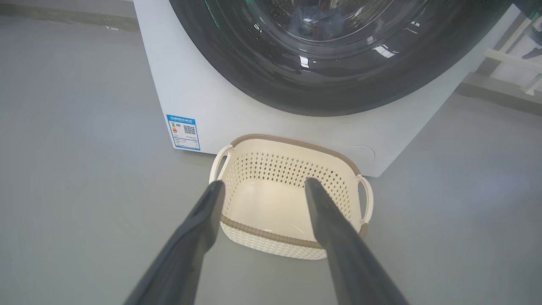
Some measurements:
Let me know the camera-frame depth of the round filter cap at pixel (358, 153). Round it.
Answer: About 50 cm
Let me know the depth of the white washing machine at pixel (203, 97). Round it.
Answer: About 41 cm
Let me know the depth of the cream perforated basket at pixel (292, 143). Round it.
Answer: About 45 cm
